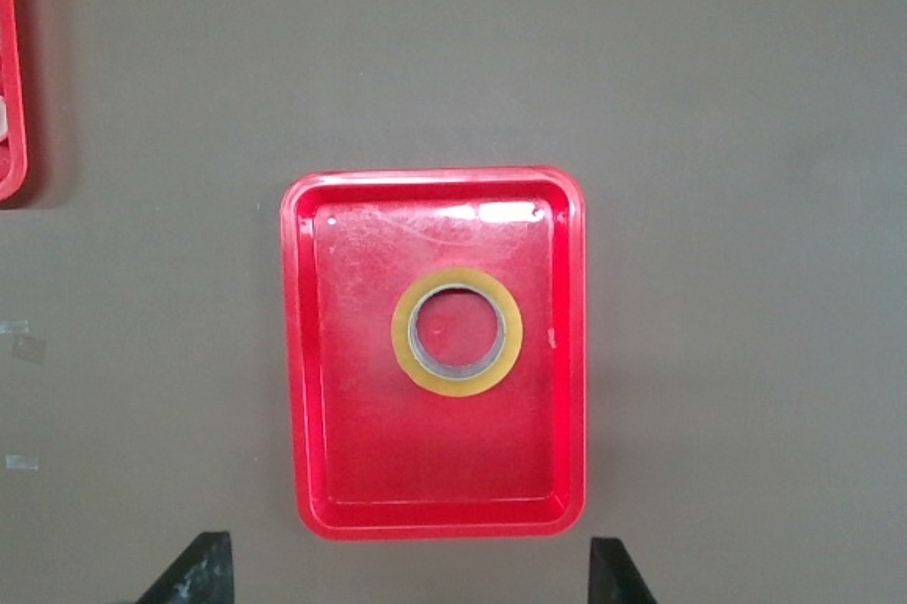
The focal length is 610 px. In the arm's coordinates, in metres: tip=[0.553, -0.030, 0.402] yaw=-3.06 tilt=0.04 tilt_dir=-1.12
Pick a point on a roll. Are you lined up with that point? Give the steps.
Roll: at (458, 334)
Where the gripper would land: (446, 359)
Offset right in the image ≈ 0.011 m
Offset up in the image ≈ 0.024 m
Image right, in the arm's axes = (cos(yaw), sin(yaw)) = (cos(-3.06), sin(-3.06)) = (-0.997, -0.082)
Image up, in the arm's axes = (-sin(yaw), cos(yaw)) = (0.082, -0.997)
Move = offset right · image right + offset up · image up = 0.011 · (-0.997, -0.082) + 0.024 · (0.082, -0.997) = (-0.009, -0.025) m
Goal = tip + move = (0.553, -0.030) + (-0.009, -0.025) = (0.544, -0.055) m
Distance to move = √((-0.009)² + (-0.025)²) = 0.027 m
Lined up (within 0.02 m)? 0.027 ≥ 0.02, so no
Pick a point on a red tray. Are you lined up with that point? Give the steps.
Red tray: at (313, 485)
Where the gripper would land: (446, 359)
Offset right in the image ≈ -0.126 m
Offset up in the image ≈ -0.113 m
Image right, in the arm's axes = (cos(yaw), sin(yaw)) = (cos(-3.06), sin(-3.06)) = (-0.997, -0.082)
Image up, in the arm's axes = (-sin(yaw), cos(yaw)) = (0.082, -0.997)
Move = offset right · image right + offset up · image up = -0.126 · (-0.997, -0.082) + (-0.113) · (0.082, -0.997) = (0.116, 0.123) m
Goal = tip + move = (0.553, -0.030) + (0.116, 0.123) = (0.669, 0.093) m
Distance to move = √(0.116² + 0.123²) = 0.169 m
Lined up (within 0.02 m)? 0.169 ≥ 0.02, so no
